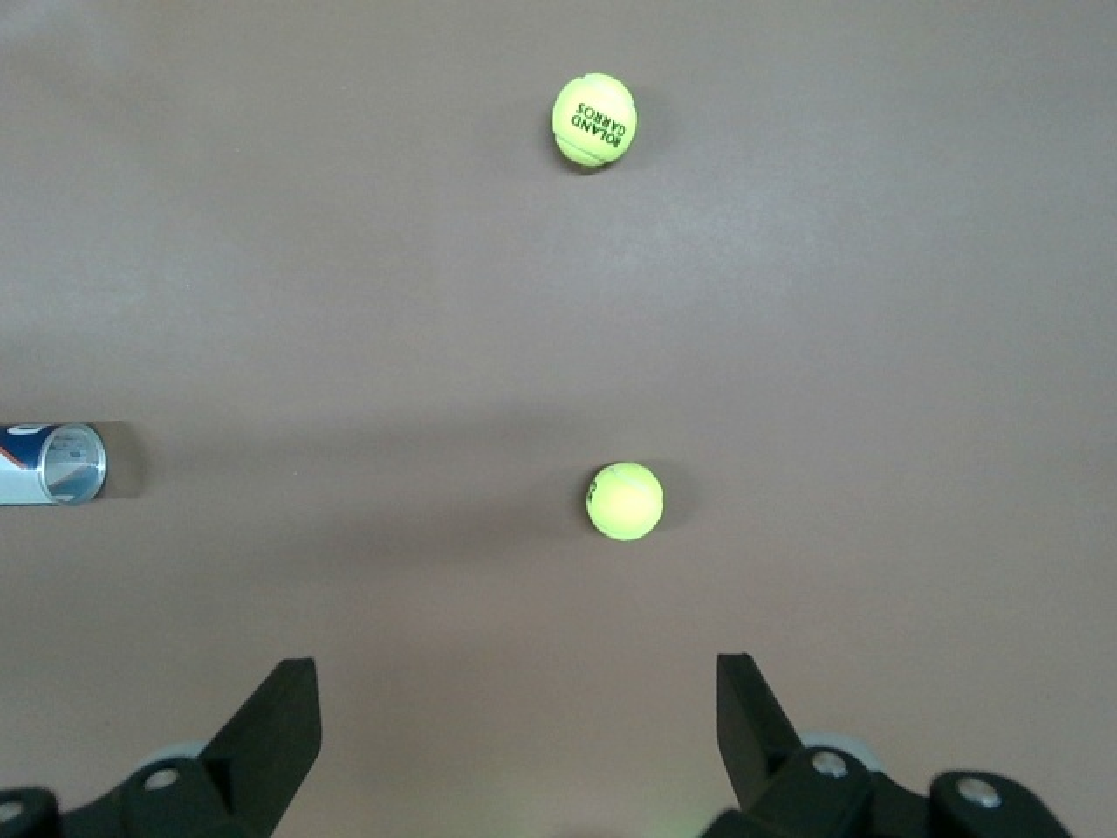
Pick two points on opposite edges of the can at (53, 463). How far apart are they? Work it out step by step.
Actual size ≈ 6.8 cm
Edges: (53, 425), (53, 503)
Size in pixels = 503 - 425 = 78 px
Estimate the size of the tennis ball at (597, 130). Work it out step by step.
Actual size ≈ 6.7 cm
Edges: (580, 77), (608, 161)
Size in pixels = √((608 - 580)² + (161 - 77)²) = 89 px
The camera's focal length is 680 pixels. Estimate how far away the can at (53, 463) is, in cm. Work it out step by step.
Distance = focal length × actual size / size in pixels = 680 × 6.8 / 78 = 59.3 cm
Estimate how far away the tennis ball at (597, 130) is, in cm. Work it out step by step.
Distance = focal length × actual size / size in pixels = 680 × 6.7 / 89 = 51.2 cm
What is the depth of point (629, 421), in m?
0.619
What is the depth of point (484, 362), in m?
0.615
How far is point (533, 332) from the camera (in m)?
0.609
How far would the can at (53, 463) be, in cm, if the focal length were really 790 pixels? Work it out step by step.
Distance = focal length × actual size / size in pixels = 790 × 6.8 / 78 = 68.9 cm
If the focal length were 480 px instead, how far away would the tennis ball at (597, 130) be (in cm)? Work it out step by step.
Distance = focal length × actual size / size in pixels = 480 × 6.7 / 89 = 36.1 cm
